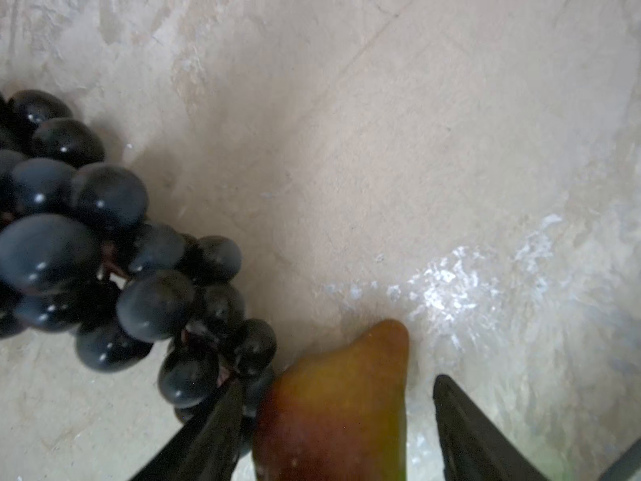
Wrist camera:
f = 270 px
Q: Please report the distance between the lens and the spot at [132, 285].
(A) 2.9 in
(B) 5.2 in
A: (A)
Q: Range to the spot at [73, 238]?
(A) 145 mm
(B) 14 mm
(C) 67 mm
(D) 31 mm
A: (C)
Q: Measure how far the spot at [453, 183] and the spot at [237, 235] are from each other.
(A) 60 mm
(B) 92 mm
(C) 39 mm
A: (B)
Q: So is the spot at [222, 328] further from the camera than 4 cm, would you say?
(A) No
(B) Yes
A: (B)
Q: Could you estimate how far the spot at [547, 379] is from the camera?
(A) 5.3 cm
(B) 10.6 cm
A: (B)
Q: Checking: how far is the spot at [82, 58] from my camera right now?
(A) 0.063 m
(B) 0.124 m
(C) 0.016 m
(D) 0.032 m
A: (B)
